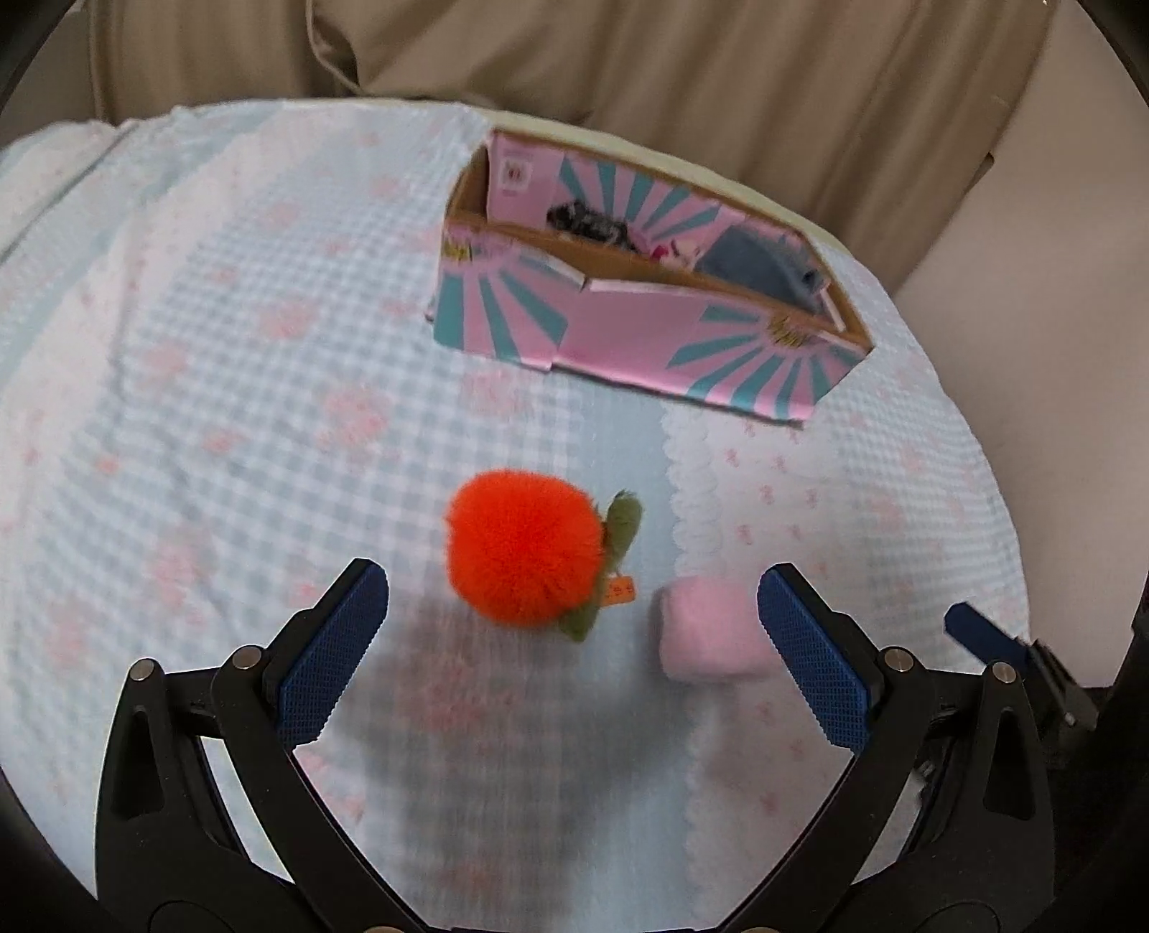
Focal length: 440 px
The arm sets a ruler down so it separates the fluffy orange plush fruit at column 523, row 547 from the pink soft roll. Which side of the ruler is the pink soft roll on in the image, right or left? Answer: Right.
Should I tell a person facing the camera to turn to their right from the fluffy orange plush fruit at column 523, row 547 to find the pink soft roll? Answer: No.
